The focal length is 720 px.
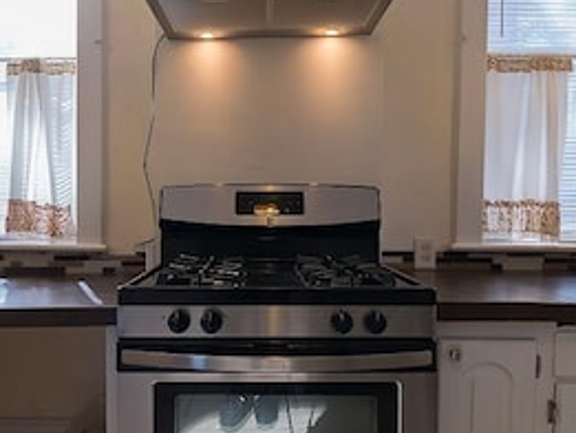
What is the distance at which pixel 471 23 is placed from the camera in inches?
107

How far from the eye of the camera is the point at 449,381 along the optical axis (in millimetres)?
1984

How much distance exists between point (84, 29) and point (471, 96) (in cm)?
147

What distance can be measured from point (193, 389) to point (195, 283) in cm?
27

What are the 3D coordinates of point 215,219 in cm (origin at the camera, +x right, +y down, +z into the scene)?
(-24, 1, 235)

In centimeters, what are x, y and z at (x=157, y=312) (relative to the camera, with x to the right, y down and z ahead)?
(-33, 24, 178)

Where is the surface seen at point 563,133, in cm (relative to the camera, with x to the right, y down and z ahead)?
(103, -31, 274)

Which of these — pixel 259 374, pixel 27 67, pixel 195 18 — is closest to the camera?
pixel 259 374

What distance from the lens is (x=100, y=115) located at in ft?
8.93

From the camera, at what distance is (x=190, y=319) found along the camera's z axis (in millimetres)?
1768

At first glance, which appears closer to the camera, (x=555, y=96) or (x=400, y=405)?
(x=400, y=405)

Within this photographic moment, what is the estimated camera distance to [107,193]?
2759mm

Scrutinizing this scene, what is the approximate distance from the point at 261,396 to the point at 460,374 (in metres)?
0.58

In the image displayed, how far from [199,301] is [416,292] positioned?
54 cm

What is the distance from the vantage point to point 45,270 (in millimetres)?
2725

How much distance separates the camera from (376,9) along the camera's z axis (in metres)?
2.24

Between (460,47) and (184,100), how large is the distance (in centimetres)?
105

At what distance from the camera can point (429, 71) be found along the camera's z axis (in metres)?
2.76

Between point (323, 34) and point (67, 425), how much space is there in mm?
1773

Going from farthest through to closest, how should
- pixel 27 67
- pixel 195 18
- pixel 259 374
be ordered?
pixel 27 67 > pixel 195 18 > pixel 259 374

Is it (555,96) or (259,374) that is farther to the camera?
(555,96)

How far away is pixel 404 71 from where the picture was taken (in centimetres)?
275

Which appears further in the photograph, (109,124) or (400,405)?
(109,124)
